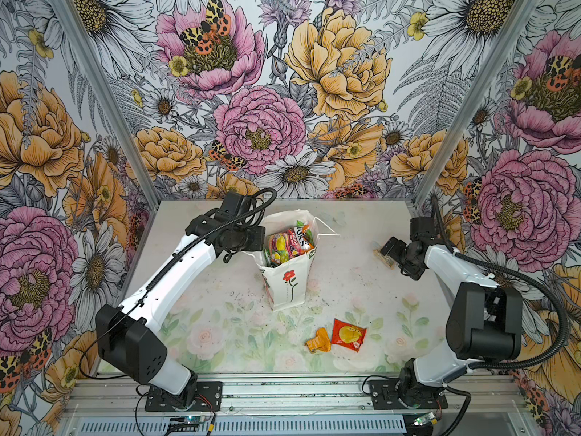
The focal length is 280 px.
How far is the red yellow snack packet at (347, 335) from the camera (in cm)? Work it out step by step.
Opposite edges: (331, 330), (363, 340)
Physical span ≈ 9.8 cm
Span in pixels = √((363 − 331)² + (340 − 330)²) = 34 px
Depth = focal length × physical span ÷ span in pixels = 280 × 9.8 ÷ 34 = 80.7 cm
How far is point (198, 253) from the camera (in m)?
0.511
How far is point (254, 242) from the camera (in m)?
0.704
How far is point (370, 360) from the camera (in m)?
0.821
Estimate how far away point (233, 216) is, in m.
0.597
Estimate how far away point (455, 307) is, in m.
0.506
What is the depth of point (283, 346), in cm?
84.4
